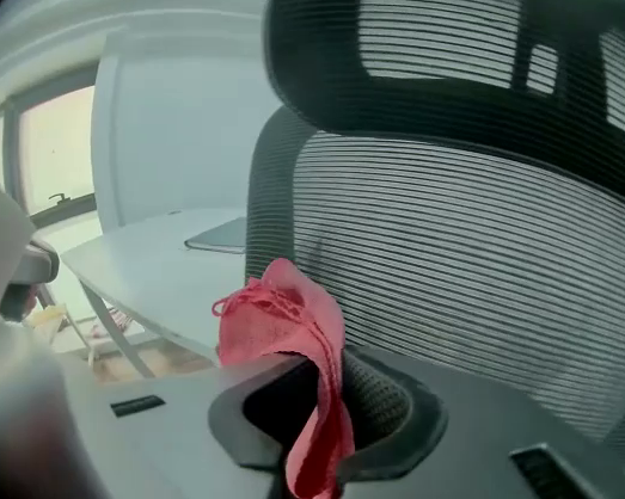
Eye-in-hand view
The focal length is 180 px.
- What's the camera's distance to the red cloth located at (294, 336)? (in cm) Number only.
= 10.4
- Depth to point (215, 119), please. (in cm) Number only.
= 77.8
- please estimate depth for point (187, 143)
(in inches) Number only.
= 29.6
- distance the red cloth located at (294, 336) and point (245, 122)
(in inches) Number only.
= 43.7
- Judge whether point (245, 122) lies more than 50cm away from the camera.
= yes
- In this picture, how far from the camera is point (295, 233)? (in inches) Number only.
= 6.4
